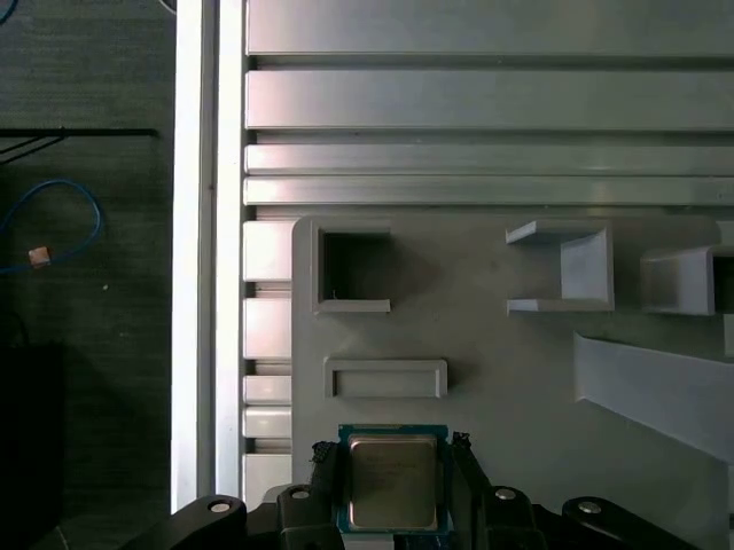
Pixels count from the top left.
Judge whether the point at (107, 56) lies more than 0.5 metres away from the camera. yes
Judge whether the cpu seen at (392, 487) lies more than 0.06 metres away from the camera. yes
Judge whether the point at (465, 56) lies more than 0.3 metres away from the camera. no
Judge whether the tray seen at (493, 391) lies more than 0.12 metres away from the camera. yes
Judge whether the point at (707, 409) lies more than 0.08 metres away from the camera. yes
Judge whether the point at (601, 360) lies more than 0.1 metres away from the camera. yes
